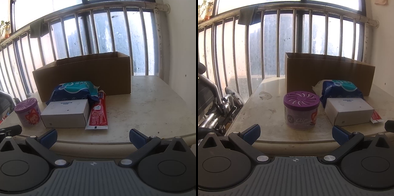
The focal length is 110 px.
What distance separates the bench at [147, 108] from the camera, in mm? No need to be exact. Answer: 248 millimetres.
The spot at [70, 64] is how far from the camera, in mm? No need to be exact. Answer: 288 millimetres.
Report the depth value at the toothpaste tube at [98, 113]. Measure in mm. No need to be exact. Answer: 229 millimetres.
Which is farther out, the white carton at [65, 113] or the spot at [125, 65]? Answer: The spot at [125, 65].
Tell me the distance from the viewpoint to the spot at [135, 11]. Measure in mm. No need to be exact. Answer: 595 millimetres.
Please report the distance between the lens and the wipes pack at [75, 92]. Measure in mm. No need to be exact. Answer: 251 millimetres.
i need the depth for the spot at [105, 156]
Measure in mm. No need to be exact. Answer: 156 millimetres.
